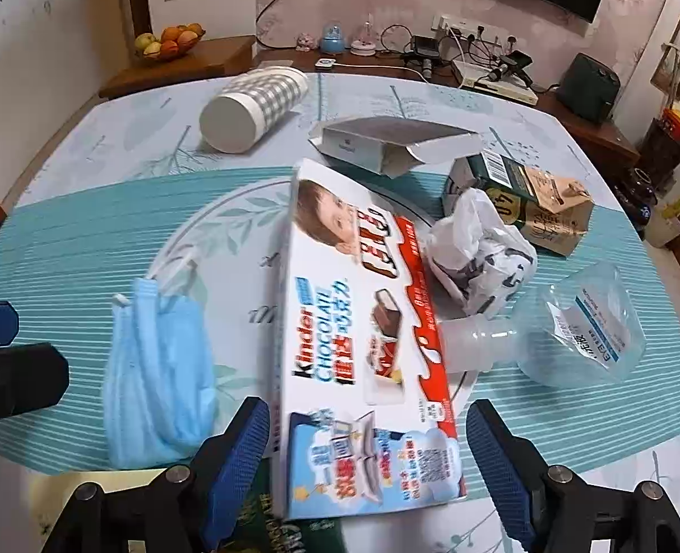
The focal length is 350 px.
### Out of the white Kinder chocolate box located at (369, 350) and the green-brown carton located at (526, 198), which one is the farther away?
the green-brown carton

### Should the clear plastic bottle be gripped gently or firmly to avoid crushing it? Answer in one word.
Gently

### Hey, which is nearer the camera, the spot at (648, 267) or the crumpled white wrapper located at (481, 254)?
the crumpled white wrapper located at (481, 254)

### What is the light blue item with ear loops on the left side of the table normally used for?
It is worn over the nose and mouth to help block germs and dust.

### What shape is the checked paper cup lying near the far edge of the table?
It is a round cup that tapers slightly from one end to the other.

